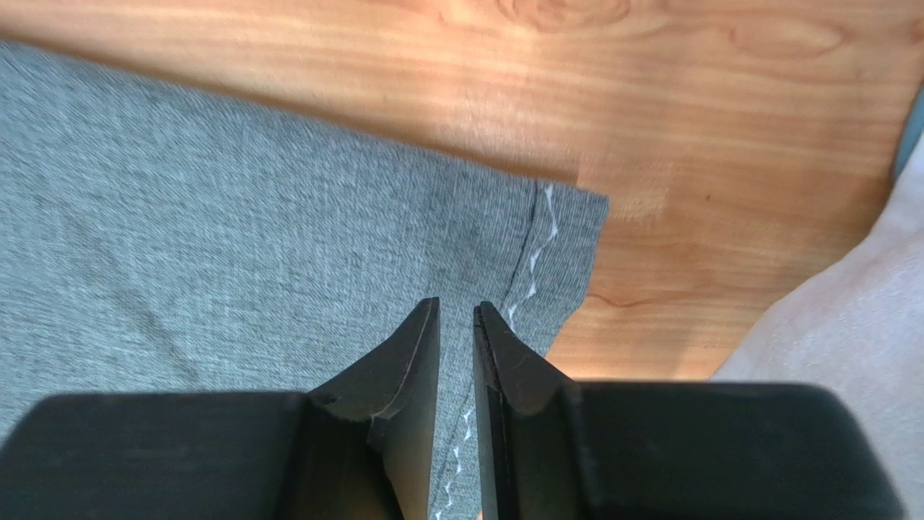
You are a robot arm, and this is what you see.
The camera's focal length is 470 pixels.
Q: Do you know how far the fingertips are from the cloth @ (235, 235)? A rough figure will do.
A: 9 centimeters
